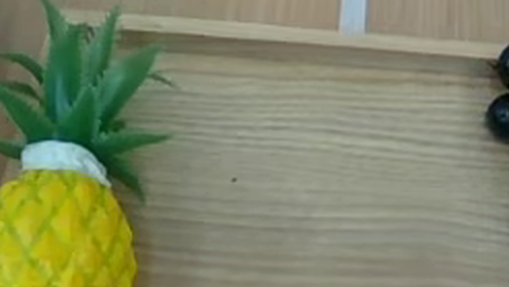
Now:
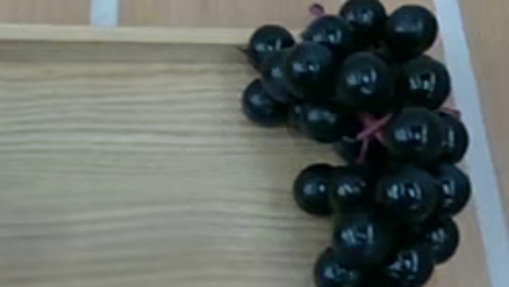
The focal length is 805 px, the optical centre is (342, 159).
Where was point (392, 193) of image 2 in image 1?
out of view
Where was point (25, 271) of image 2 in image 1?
[271, 261]
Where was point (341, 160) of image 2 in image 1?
out of view
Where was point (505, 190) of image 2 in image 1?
out of view
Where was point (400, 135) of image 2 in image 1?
out of view
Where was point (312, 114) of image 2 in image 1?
out of view
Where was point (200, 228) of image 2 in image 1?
[438, 237]
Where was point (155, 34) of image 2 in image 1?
[405, 43]
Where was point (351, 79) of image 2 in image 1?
out of view
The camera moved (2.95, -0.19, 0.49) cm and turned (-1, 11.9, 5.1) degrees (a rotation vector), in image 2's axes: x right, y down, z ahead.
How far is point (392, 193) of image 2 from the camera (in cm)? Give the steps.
Match in image 1: out of view, so can't triangulate
Depth ≈ 26.9 cm
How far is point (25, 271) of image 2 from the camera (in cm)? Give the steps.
Match in image 1: (271, 261)
Lens distortion: small
With the camera's turn undone = (271, 261) rotated by (1, -11.9, -5.1) degrees = (107, 264)
Disparity in x = 107 - 25 = 82 px
Pixels from centre = 107 - 342 = -235 px
Depth = (focal length · move right - pixels from centre · move ahead) / disparity = (805 · 2.95 - (-235) · 0.49) / 82 = (2374.75 - (-115.15)) / 82 = 2489.9 / 82 = 30.4 cm
